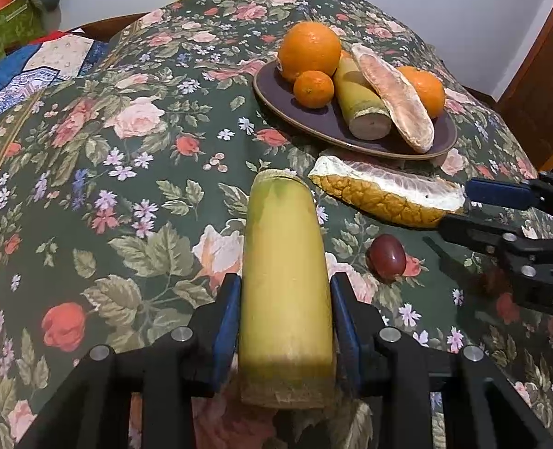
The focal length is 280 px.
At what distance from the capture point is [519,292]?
89 millimetres

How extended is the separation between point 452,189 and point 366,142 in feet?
0.24

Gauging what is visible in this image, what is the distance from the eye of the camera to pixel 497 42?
1204mm

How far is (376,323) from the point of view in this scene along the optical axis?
83 mm

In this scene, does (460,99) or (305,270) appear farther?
(460,99)

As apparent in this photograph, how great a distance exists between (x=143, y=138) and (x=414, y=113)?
194mm

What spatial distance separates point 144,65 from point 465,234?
1.013 ft

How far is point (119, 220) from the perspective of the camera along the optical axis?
4.95 inches

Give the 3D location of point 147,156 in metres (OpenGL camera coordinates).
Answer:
(-0.080, 0.041, -0.160)

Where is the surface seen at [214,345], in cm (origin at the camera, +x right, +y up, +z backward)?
(-1.8, -3.5, -7.5)

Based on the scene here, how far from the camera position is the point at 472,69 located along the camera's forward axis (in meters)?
1.44

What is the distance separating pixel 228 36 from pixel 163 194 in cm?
33.1

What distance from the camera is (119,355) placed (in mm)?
68

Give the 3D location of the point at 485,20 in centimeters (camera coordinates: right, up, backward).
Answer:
(133.0, 128.9, -107.2)

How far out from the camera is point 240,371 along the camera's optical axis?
0.273 ft

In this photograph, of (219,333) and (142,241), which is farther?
(142,241)

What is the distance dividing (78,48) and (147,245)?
0.81 m

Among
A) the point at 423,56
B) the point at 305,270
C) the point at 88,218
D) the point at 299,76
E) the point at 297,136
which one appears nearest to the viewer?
the point at 305,270

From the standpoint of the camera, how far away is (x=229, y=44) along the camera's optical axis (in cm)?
33.1

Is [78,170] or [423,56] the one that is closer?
[78,170]

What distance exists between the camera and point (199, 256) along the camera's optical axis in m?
0.14

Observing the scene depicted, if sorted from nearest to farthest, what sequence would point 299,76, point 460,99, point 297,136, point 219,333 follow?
point 219,333 → point 297,136 → point 299,76 → point 460,99

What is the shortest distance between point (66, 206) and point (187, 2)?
513mm
